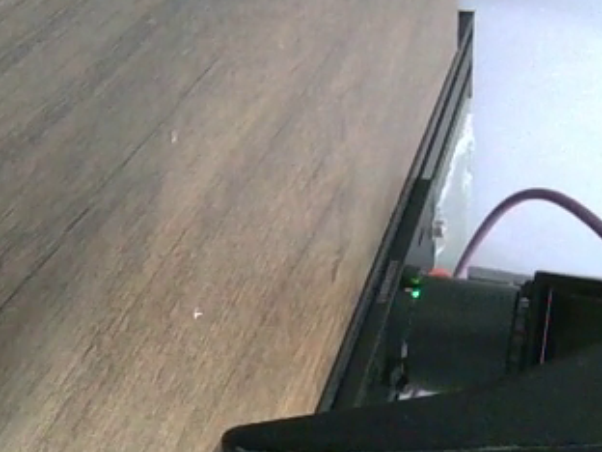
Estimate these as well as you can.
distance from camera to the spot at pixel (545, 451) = 94mm
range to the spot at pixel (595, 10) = 597mm
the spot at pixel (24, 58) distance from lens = 124mm
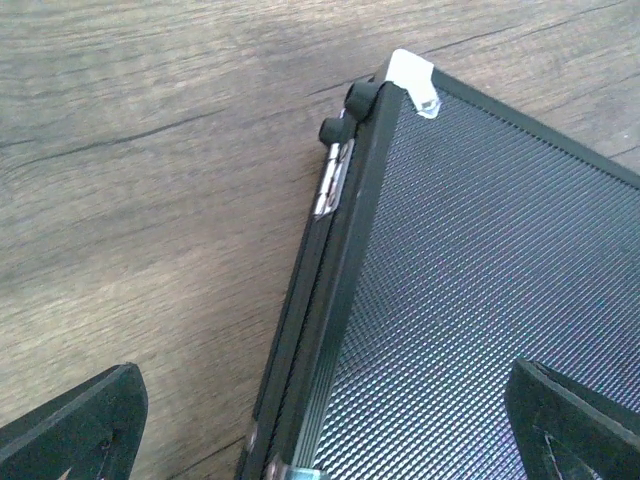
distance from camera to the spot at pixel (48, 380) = 144mm
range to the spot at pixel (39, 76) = 159mm
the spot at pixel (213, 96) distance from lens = 182mm
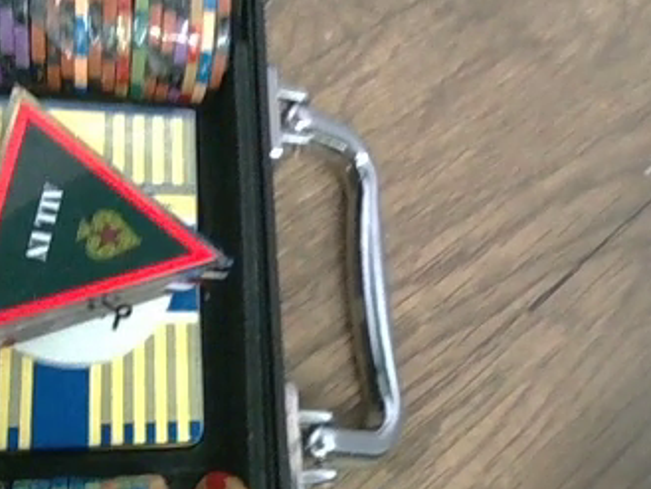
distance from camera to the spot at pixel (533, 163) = 278mm
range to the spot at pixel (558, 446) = 239mm
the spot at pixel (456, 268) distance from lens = 253mm
